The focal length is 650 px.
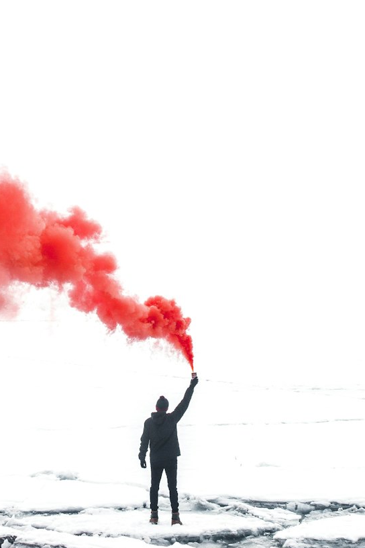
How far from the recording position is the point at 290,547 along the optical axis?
7396 mm

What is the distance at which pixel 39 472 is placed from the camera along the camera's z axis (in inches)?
432

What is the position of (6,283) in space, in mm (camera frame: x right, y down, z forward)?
(-2774, 137, 10077)

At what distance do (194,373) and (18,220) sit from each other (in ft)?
11.8

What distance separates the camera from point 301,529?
814 cm

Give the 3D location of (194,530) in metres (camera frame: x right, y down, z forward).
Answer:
(0.13, 3.06, 7.94)

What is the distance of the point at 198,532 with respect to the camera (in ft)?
25.7

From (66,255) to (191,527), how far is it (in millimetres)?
4618

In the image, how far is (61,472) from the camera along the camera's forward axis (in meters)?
11.0

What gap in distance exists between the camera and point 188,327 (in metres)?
11.2

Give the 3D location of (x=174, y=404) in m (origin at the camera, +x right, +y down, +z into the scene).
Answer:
(-0.27, 3.86, 19.57)

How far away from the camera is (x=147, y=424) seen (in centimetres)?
831

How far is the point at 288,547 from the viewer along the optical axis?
7.39 m

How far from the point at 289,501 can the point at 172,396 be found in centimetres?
1298

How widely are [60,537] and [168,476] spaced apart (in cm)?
148

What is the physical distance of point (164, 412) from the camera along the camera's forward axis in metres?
8.35
